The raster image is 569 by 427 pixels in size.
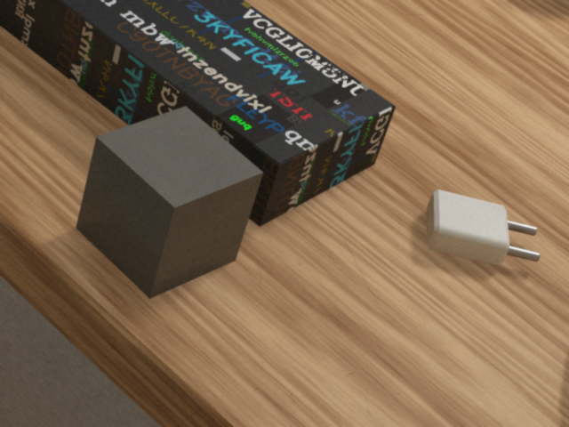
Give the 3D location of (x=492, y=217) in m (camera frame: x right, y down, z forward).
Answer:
(0.095, 0.002, 0.690)

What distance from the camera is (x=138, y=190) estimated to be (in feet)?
1.95

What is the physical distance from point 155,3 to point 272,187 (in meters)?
0.12

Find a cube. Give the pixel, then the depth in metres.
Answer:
(167, 200), 0.584 metres

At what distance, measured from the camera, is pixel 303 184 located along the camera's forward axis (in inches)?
26.50

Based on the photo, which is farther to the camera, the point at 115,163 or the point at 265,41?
the point at 265,41

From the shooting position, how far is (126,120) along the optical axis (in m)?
0.70

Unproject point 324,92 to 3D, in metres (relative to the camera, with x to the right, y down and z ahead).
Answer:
(0.019, -0.055, 0.694)

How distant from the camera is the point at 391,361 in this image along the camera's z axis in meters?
0.62

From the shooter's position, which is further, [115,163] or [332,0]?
[332,0]

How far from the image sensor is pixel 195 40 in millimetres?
700

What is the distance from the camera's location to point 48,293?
0.62 m

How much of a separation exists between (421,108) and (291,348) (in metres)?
0.21

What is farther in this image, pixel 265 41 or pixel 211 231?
pixel 265 41

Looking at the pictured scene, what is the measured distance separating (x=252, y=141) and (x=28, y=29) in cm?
14.1

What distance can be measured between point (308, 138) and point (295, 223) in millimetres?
39

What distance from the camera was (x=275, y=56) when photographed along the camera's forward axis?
2.320 ft

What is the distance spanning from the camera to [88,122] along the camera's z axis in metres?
0.69
